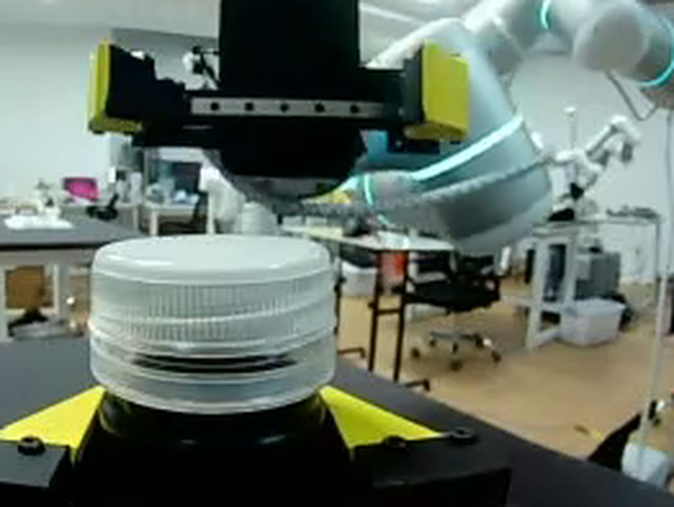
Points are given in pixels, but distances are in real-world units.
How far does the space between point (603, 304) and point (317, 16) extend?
13.121 feet

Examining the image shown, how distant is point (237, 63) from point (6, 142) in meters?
3.98

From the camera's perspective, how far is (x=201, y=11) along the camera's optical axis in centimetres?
356.1

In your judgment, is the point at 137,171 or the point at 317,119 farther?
the point at 137,171

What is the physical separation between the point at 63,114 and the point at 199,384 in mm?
4179

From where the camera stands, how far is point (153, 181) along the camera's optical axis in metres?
3.90

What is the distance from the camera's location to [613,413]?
243.2 centimetres

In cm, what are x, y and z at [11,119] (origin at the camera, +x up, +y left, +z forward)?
(95.8, 236.0, 339.5)

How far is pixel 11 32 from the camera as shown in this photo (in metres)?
3.29

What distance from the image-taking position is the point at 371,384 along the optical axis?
0.58 meters

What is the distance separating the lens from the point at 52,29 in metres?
3.46

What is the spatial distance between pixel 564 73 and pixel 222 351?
5.76m

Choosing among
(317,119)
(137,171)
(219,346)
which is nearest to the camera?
(219,346)

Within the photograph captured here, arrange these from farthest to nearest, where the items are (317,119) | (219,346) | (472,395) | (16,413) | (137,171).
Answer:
(137,171)
(472,395)
(16,413)
(317,119)
(219,346)

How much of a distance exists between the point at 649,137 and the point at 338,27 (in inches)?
214.62

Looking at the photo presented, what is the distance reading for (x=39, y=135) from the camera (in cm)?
352.6

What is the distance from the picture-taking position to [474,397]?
104.03 inches

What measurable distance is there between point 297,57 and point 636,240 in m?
5.65

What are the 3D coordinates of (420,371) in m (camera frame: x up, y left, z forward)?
(-0.654, -0.480, 2.972)

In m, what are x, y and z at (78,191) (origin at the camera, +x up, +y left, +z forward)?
(0.412, 1.791, 3.484)

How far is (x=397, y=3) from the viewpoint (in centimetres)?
387.7

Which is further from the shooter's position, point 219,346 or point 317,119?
point 317,119
